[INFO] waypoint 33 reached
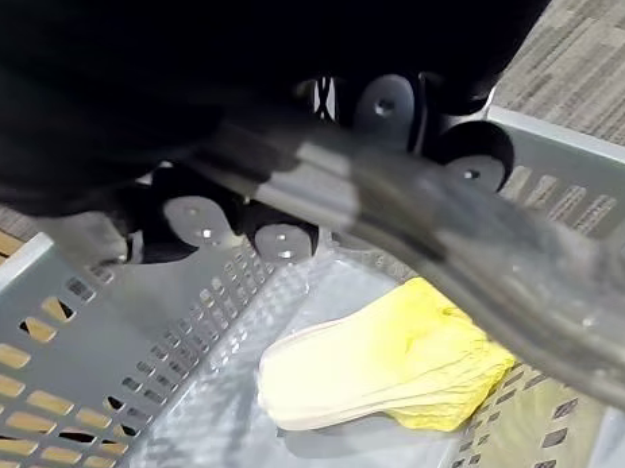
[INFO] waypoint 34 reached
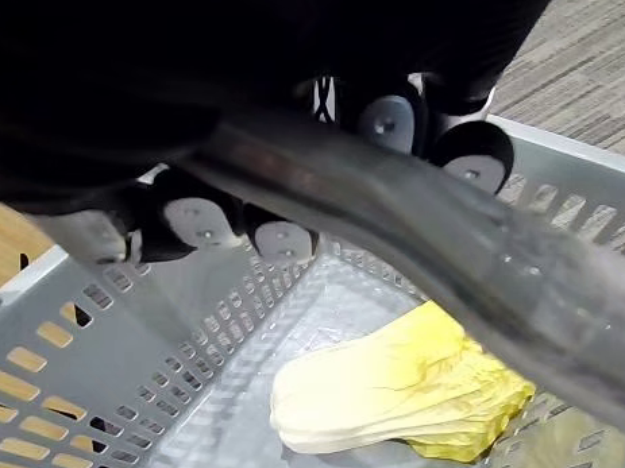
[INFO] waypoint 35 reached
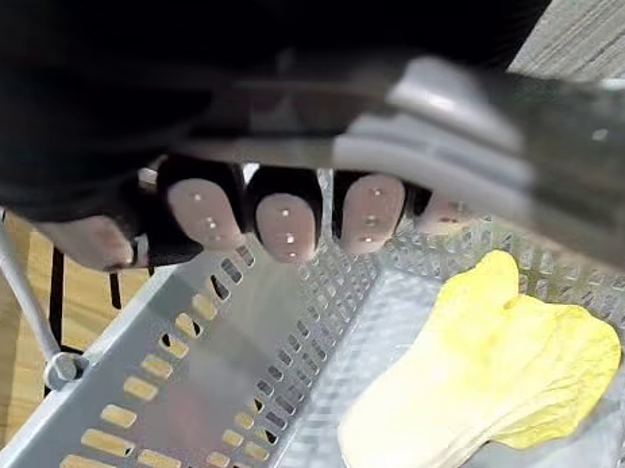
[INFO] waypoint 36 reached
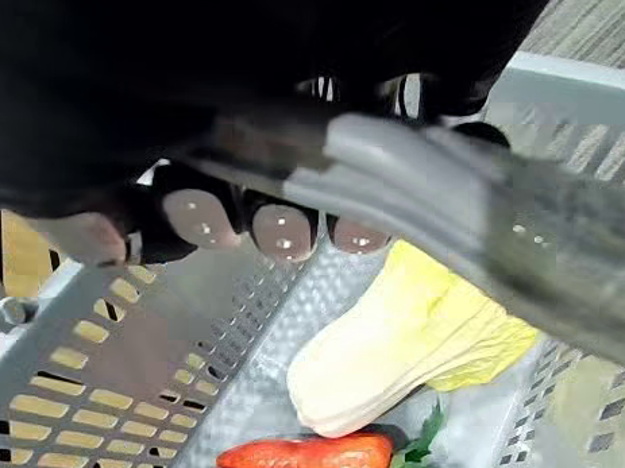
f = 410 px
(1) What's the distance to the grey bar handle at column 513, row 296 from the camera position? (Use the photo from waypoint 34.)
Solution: The z-distance from the camera to the grey bar handle at column 513, row 296 is 71 millimetres.
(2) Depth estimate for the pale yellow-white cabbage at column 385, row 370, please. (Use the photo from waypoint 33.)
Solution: Along the camera's viewing axis, the pale yellow-white cabbage at column 385, row 370 is 285 millimetres out.
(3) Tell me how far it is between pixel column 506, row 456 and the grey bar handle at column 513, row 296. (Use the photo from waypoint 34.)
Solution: The Euclidean distance from pixel column 506, row 456 to the grey bar handle at column 513, row 296 measures 215 millimetres.
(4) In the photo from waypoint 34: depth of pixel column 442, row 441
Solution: The distance between the lens and pixel column 442, row 441 is 260 millimetres.
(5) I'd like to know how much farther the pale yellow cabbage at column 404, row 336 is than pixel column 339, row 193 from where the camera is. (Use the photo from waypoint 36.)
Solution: The depth gap between pixel column 339, row 193 and the farther pale yellow cabbage at column 404, row 336 is 212 millimetres.
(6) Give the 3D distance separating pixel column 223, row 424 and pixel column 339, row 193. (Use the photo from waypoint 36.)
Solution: The actual distance between pixel column 223, row 424 and pixel column 339, row 193 is close to 321 millimetres.
